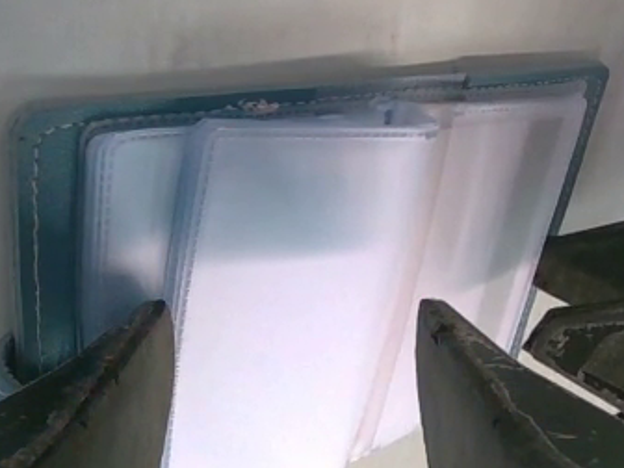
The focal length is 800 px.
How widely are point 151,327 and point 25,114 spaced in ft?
0.128

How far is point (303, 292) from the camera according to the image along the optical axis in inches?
6.44

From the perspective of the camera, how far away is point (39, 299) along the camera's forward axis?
0.447 ft

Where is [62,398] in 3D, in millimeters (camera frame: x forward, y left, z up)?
(96, 30, -20)

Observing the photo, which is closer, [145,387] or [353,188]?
[145,387]

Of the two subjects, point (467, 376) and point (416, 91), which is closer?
point (467, 376)

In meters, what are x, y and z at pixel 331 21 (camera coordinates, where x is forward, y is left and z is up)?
(0.153, -0.004, 0.041)

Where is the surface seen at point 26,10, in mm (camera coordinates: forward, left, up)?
(117, 42, 33)

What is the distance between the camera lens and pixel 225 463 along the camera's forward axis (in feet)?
0.566

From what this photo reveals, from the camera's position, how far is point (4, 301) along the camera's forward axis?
0.448 feet

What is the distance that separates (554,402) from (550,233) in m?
0.145

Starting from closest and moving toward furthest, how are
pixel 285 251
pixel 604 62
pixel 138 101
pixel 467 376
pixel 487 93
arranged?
pixel 467 376
pixel 138 101
pixel 285 251
pixel 487 93
pixel 604 62

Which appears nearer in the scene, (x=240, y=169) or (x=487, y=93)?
(x=240, y=169)

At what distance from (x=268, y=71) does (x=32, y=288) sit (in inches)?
2.28

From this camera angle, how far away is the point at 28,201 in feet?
0.420

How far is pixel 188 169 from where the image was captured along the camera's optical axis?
0.447 ft

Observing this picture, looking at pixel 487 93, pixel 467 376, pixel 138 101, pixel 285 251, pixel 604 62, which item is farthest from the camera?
pixel 604 62

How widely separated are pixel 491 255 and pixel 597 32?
0.065 metres

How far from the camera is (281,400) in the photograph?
0.571 ft

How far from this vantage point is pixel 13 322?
0.458 feet

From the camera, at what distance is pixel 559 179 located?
21.7 cm

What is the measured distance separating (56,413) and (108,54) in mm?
62
